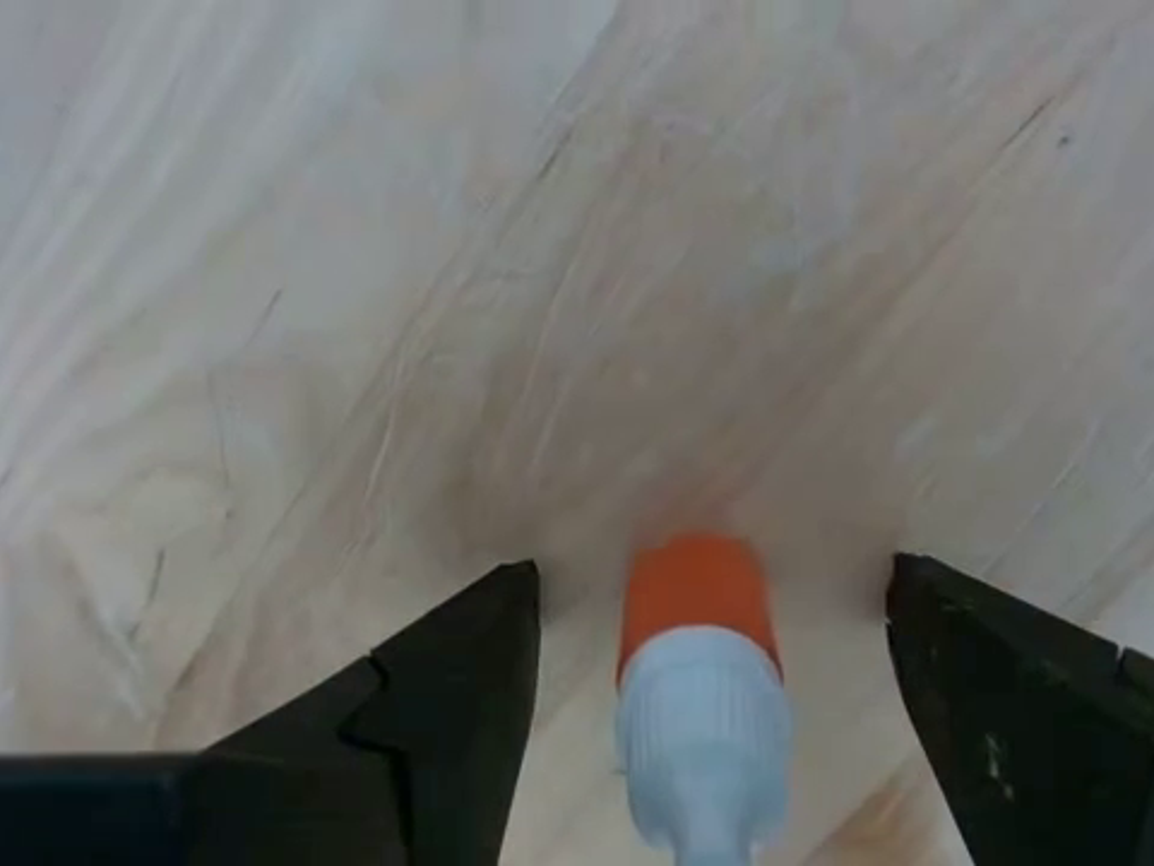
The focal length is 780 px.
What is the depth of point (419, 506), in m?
0.107
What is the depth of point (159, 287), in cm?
10.0
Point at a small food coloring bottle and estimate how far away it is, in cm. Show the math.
Location: (698, 612)
Edges: (621, 700), (787, 700)
Apparent size = 787 - 621 = 166 px
True size: about 1.8 cm
Depth = focal length * true size / apparent size = 780 * 1.8 / 166 = 8.5 cm
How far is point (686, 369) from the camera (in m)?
0.102
